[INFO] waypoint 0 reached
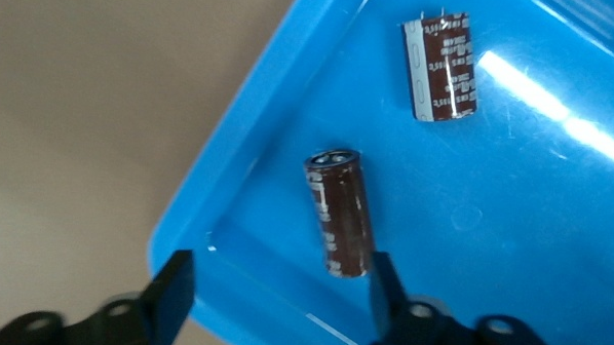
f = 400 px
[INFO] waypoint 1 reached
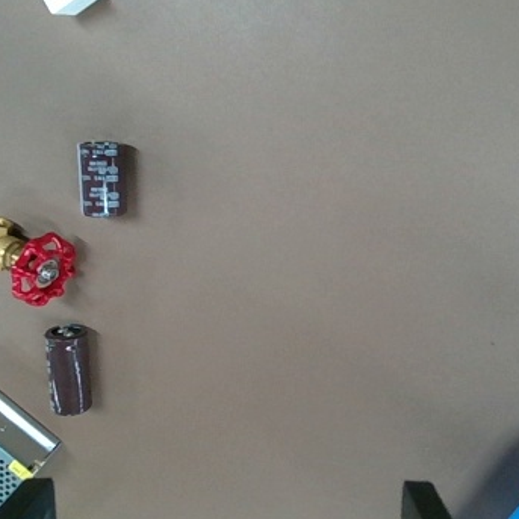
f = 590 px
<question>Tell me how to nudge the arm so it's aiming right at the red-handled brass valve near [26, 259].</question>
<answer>left 5.7 in; up 2.5 in</answer>
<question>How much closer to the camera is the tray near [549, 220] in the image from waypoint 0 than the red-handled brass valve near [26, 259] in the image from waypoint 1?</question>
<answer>6.6 in</answer>
